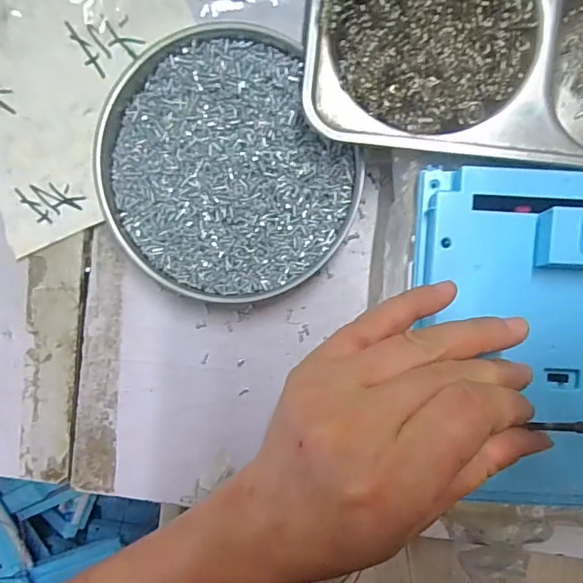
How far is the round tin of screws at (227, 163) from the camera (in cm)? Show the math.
Edges: (227, 23), (227, 304)
Actual span ~ 15.2 cm
Span in the image = 304 - 23 = 281 px
Focal length ~ 500 px
Distance = focal length * actual span / span in the image = 500 * 15.2 / 281 = 27.0 cm
